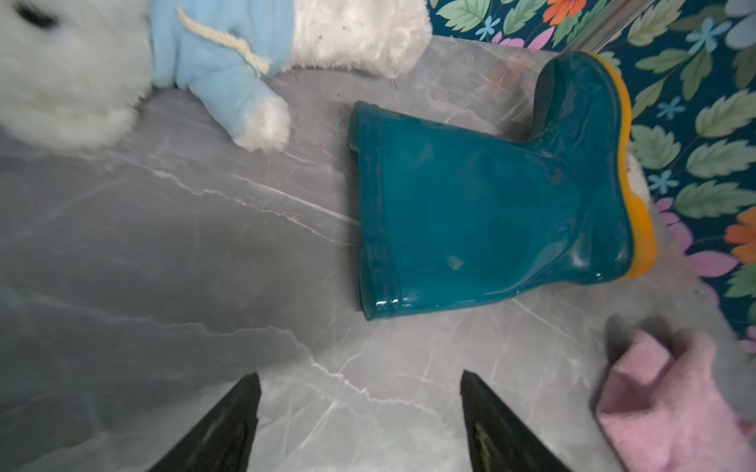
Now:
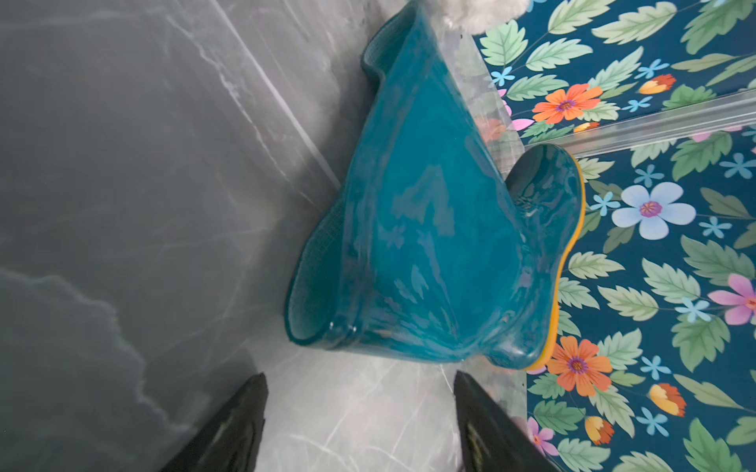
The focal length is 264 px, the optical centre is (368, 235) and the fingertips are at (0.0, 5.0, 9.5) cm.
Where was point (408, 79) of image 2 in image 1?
[371, 147]
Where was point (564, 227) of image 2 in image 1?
[608, 121]
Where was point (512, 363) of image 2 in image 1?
[600, 275]
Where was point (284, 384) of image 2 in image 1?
[379, 347]
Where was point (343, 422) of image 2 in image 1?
[432, 363]
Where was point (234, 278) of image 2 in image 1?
[330, 301]
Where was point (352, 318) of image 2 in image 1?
[389, 298]
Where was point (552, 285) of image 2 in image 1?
[613, 184]
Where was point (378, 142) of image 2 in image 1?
[370, 193]
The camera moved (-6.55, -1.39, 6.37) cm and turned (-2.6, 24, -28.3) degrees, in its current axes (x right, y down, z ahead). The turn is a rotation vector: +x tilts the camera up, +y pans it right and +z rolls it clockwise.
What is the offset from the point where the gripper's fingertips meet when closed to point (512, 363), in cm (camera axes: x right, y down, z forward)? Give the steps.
In image 1: (600, 275)
Lens distortion: small
With the camera's turn undone = (600, 275) rotated by (2.6, -24, 28.3) degrees = (421, 316)
Disparity in x = 421 - 512 = -91 px
Pixels from centre = 421 - 368 = 53 px
Depth = (focal length × move right - pixels from centre × move ahead) / disparity = (264 × (-6.55) - 53 × 6.37) / (-91) = (-1729.2 - 337.61) / (-91) = -2066.81 / (-91) = 22.7 cm
Right of the camera ≈ 12.5 cm
Down from the camera ≈ 10.3 cm
Offset = (right, down, depth) - fingertips = (12.5, 10.3, 22.7) - (0.0, 5.0, 9.5) = (12.5, 5.3, 13.2) cm
Between the fingers? no
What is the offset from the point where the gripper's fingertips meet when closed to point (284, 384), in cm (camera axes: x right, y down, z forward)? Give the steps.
In image 1: (379, 347)
Lens distortion: small
With the camera's turn undone = (379, 347) rotated by (2.6, -24, 28.3) degrees = (209, 308)
Disparity in y = 308 - 384 = -76 px
Pixels from centre = 308 - 235 = 73 px
Depth = (focal length × move down - pixels from centre × move ahead) / disparity = (264 × (-1.39) - 73 × 6.37) / (-76) = (-366.96 - 465.01) / (-76) = -831.97 / (-76) = 10.9 cm
Right of the camera ≈ -3.5 cm
Down from the camera ≈ 5.8 cm
Offset = (right, down, depth) - fingertips = (-3.5, 5.8, 10.9) - (0.0, 5.0, 9.5) = (-3.5, 0.8, 1.4) cm
Between the fingers? maybe
